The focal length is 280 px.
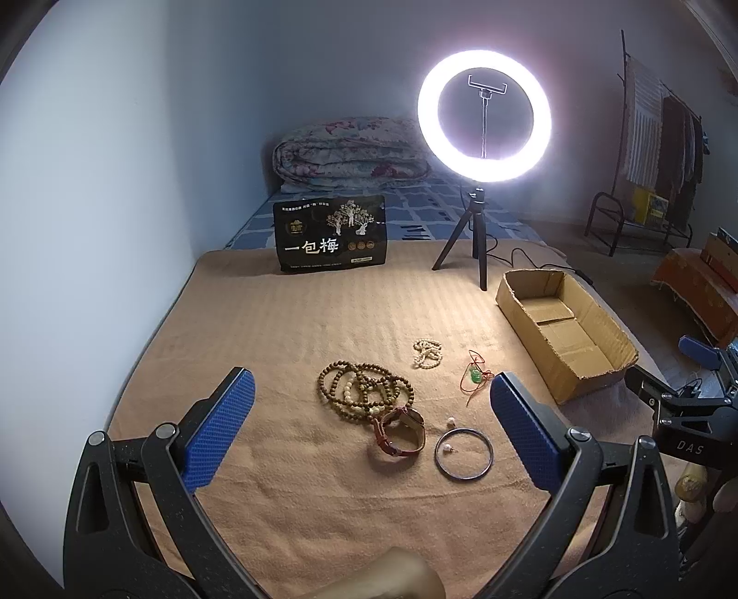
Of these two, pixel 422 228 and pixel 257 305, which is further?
pixel 422 228

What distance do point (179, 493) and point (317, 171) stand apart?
125.5cm

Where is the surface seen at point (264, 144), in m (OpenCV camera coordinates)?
(-0.469, -0.651, 1.082)

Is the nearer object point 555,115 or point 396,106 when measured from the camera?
point 396,106

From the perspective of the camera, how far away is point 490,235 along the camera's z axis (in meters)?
0.80

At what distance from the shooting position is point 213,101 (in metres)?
0.60

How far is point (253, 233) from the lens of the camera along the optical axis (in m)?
0.85

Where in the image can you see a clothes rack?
[660, 151]

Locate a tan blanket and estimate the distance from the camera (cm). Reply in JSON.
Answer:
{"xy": [294, 322], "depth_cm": 47.1}

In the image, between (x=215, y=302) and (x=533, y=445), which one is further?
(x=215, y=302)

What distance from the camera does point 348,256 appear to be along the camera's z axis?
603 millimetres

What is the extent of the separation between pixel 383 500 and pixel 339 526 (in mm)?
54

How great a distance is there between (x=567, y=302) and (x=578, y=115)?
193.0 centimetres

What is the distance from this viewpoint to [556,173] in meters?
1.63

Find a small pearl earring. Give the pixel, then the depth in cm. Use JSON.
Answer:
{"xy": [447, 449], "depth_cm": 28.0}

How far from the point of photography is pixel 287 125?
1.28 metres

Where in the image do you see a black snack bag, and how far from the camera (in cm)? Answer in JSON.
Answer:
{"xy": [330, 231], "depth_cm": 57.8}

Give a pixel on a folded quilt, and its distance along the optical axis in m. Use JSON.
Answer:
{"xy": [351, 149], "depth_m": 1.124}

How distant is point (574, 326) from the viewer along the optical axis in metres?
0.43

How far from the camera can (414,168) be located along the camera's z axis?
1197 millimetres

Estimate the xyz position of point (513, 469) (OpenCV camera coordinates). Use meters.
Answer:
(0.164, 0.206, 0.248)

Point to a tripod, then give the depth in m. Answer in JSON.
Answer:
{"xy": [484, 110], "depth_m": 0.406}

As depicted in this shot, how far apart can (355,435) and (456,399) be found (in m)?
0.14
